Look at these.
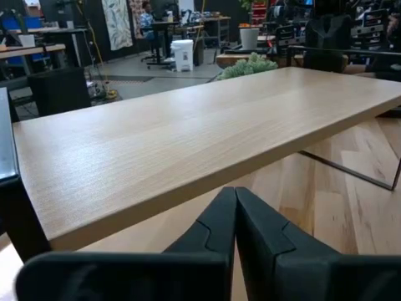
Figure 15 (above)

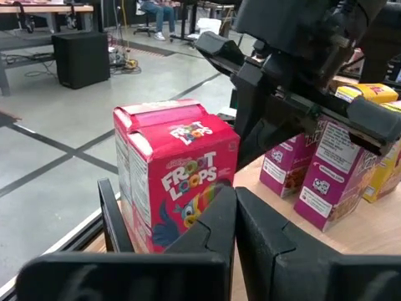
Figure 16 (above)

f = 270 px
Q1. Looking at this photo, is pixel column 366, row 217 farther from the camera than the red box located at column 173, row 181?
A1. yes

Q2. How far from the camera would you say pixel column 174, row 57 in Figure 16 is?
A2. 502.8 centimetres

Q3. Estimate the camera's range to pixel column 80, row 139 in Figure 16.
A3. 233.2 centimetres

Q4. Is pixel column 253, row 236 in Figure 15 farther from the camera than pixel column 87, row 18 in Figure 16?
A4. no

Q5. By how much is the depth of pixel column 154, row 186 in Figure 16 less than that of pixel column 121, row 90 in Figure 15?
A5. 428.4 centimetres

